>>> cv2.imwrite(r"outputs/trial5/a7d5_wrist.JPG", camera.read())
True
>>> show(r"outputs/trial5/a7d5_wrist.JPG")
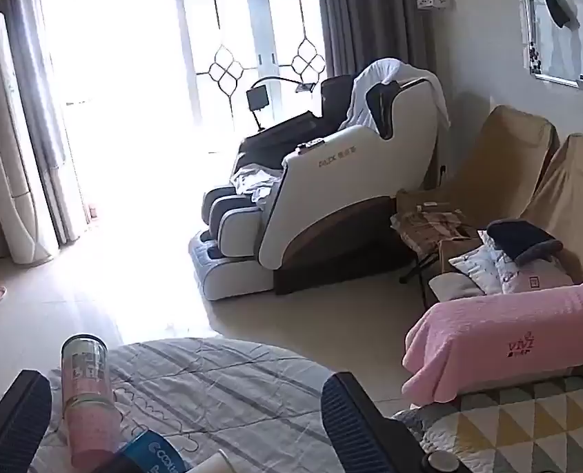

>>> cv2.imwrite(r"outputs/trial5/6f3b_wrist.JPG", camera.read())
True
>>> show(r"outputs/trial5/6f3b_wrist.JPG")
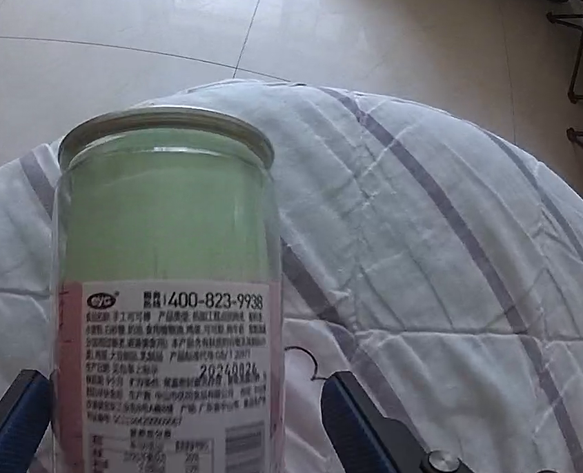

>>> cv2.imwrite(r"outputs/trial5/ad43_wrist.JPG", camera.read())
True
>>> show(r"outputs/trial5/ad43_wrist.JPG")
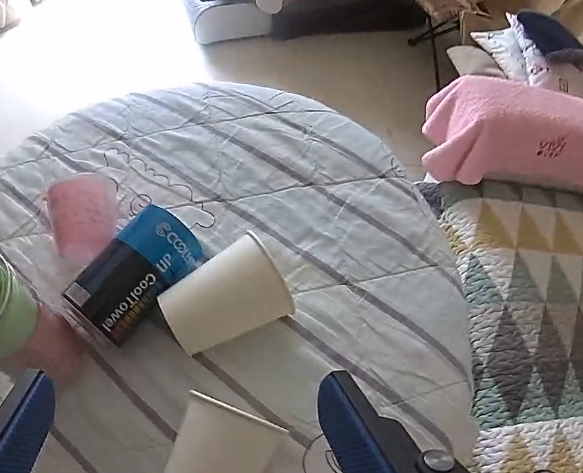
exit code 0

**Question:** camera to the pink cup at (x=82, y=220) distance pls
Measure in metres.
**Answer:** 0.3 m

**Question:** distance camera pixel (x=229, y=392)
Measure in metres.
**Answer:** 0.3 m

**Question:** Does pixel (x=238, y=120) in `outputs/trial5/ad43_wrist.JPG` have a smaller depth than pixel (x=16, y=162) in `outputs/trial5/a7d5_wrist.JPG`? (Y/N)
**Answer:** Y

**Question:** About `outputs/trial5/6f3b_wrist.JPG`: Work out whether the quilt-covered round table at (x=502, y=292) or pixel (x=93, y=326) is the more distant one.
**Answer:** The quilt-covered round table at (x=502, y=292)

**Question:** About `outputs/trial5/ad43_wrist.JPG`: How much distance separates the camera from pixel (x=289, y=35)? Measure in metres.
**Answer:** 1.8 m

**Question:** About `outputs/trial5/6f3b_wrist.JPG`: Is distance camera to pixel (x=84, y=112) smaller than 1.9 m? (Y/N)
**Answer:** Y

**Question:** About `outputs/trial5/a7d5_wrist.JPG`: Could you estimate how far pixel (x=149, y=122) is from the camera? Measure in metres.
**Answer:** 2.9 m

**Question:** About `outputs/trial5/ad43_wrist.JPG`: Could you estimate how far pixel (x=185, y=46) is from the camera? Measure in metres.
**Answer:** 1.8 m

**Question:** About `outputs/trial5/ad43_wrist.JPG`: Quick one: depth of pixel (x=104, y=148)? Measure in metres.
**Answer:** 0.4 m

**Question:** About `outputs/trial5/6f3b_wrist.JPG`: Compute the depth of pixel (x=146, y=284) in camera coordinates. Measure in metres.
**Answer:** 0.1 m

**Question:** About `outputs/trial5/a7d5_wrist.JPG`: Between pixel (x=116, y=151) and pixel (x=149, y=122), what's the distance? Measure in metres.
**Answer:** 0.3 m

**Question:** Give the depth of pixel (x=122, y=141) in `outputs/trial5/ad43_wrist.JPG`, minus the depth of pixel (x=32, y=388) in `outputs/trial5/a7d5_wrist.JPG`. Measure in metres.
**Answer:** 0.4 m

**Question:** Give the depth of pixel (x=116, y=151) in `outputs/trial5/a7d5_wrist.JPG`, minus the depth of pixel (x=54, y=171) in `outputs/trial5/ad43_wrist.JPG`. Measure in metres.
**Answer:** 2.6 m

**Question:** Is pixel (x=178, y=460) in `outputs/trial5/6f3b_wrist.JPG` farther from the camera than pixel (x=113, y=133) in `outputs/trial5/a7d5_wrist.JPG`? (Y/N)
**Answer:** N

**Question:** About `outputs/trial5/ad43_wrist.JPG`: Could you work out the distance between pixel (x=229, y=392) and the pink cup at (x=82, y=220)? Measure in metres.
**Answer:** 0.2 m

